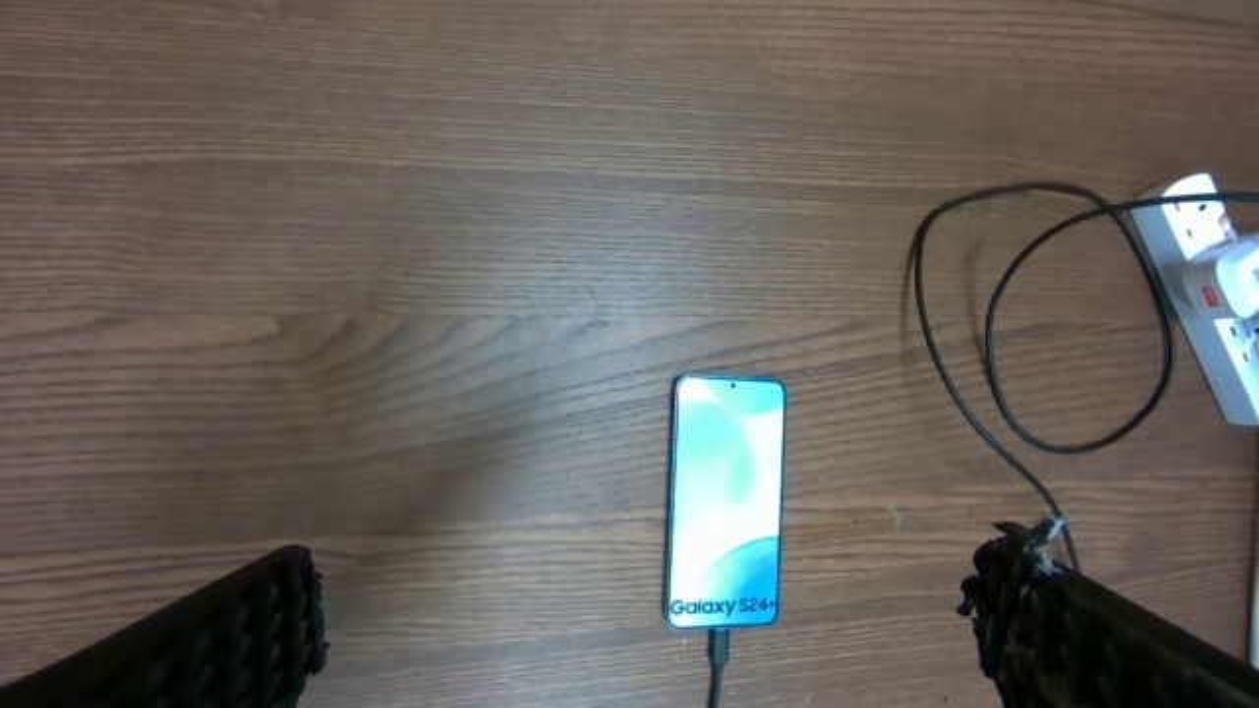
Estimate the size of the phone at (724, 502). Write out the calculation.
Physical span ~ 15.6 cm
Edges: (720, 626), (730, 378)
Span in pixels = sqrt((730 - 720)**2 + (626 - 378)**2) = 248 px
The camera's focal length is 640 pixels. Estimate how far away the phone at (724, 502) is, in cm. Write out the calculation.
Depth = focal length * physical span / span in pixels = 640 * 15.6 / 248 = 40.3 cm
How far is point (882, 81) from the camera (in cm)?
45.5
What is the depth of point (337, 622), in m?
0.355
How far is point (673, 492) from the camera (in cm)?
39.9
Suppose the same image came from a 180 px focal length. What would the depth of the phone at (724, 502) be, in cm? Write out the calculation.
Depth = focal length * physical span / span in pixels = 180 * 15.6 / 248 = 11.3 cm
